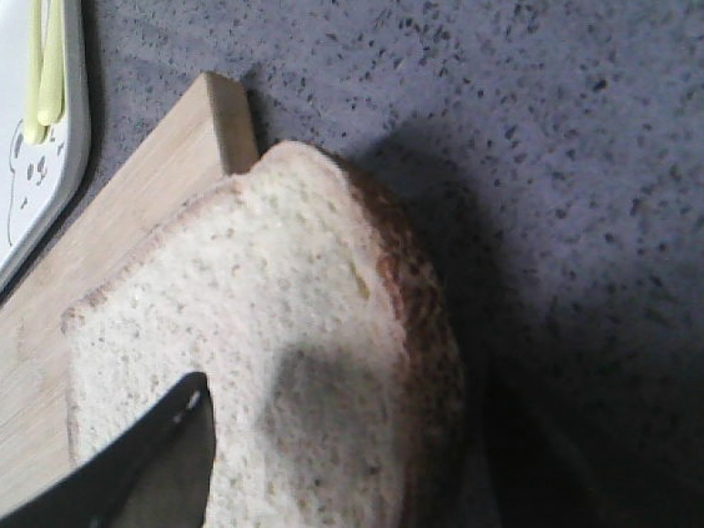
Query: Suppose the wooden cutting board at column 9, row 377 moved straight down the image without any sideways drift. Would it end up in the right half of the frame?
Options: yes | no
Result: no
Query: Suppose the picture is rotated 270 degrees clockwise. Is the wooden cutting board at column 9, row 377 then in the top or bottom half?
Options: top | bottom
Result: bottom
